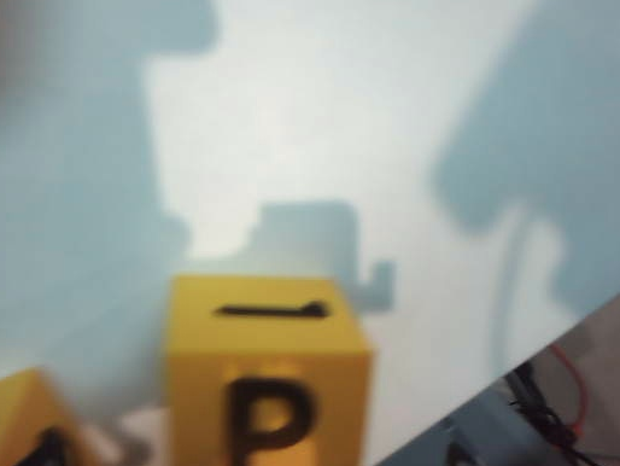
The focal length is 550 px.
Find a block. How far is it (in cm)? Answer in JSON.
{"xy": [267, 355], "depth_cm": 12.9}
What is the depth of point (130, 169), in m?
0.158
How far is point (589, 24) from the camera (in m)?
0.168
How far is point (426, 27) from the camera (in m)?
0.159
